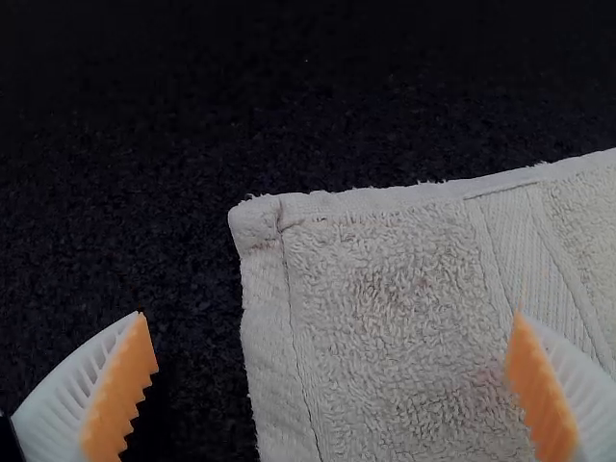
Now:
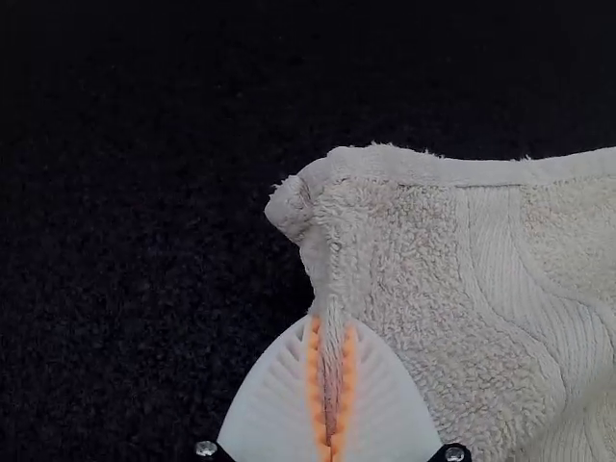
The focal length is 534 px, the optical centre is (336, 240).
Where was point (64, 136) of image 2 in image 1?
[52, 185]
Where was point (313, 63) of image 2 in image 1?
[348, 94]
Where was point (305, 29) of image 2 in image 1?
[339, 49]
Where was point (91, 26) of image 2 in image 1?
[89, 42]
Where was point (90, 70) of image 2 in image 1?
[85, 99]
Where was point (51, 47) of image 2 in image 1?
[43, 68]
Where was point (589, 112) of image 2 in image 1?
out of view
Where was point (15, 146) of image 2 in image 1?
out of view
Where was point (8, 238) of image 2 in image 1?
out of view
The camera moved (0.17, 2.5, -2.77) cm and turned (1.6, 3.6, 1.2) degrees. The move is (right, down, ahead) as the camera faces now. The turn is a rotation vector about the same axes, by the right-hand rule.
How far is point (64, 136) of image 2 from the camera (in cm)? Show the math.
Match in image 1: (52, 185)
Lens distortion: too large to triangulate
Depth: about 15.7 cm
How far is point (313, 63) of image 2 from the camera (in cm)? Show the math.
Match in image 1: (348, 94)
Lens distortion: too large to triangulate
Depth: about 18.5 cm
